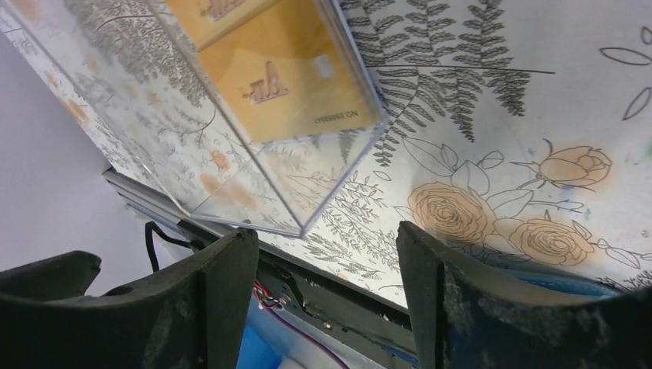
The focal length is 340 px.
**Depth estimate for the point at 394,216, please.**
The distance between the lens and the point at 394,216 is 18.0 centimetres.

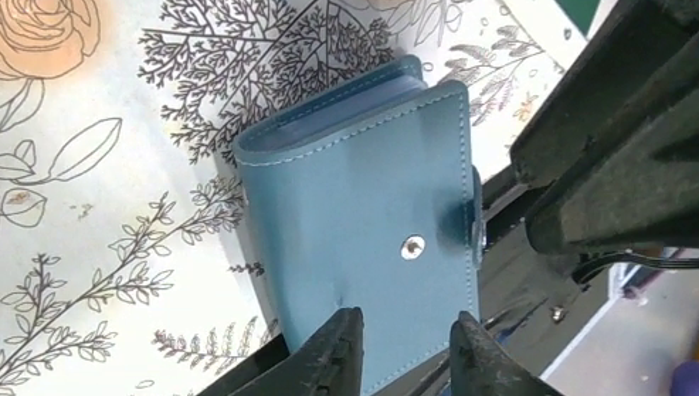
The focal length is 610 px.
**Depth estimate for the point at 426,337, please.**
The distance between the lens and the point at 426,337 is 22.6 centimetres.

